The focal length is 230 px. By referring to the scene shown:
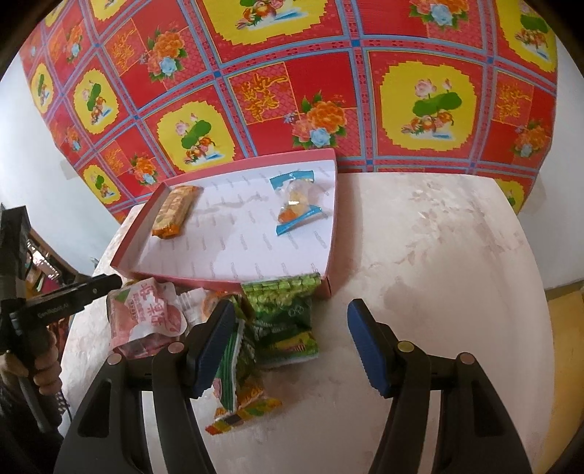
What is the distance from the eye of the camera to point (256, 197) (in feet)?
0.891

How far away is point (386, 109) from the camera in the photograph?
0.192 m

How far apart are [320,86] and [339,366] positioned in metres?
0.253

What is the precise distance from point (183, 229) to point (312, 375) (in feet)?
0.779

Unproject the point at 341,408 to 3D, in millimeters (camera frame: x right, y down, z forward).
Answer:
(33, 111, 119)

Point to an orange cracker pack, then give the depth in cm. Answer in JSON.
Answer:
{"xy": [176, 212], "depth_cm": 26.9}

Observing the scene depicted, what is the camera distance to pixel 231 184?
0.305 metres

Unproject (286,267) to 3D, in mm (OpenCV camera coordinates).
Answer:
(-5, 21, 199)

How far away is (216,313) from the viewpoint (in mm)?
96

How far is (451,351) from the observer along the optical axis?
4.62 inches

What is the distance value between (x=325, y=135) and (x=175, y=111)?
0.195 m

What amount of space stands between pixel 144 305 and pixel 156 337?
3.4 cm

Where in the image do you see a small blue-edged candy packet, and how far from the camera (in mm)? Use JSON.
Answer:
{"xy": [296, 204], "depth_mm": 211}

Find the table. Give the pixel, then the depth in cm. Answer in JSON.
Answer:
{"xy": [438, 255], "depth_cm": 16.4}

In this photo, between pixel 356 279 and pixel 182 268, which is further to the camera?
pixel 182 268

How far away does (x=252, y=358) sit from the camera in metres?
0.125

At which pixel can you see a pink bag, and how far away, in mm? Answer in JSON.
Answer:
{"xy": [146, 314], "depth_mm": 148}

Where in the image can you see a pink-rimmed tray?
[204,279]

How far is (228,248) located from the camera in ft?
0.759

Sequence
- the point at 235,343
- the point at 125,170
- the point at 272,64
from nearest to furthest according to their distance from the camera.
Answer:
the point at 235,343, the point at 272,64, the point at 125,170

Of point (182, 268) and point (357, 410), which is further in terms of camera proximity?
point (182, 268)

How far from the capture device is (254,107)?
218 mm
